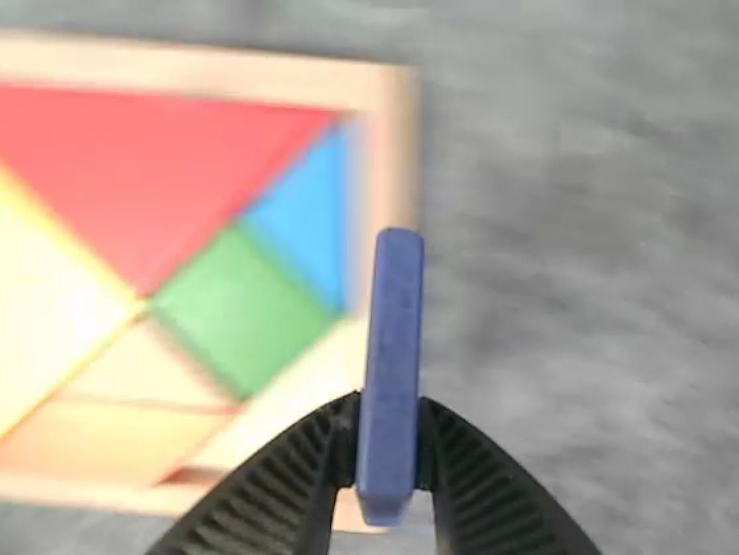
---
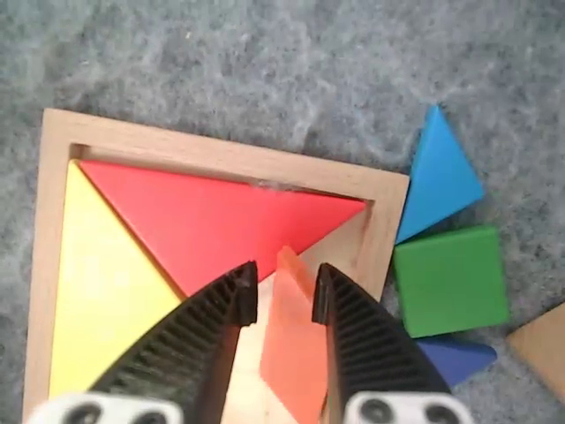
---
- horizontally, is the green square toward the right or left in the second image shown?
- Right.
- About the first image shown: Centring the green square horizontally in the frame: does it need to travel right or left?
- Right.
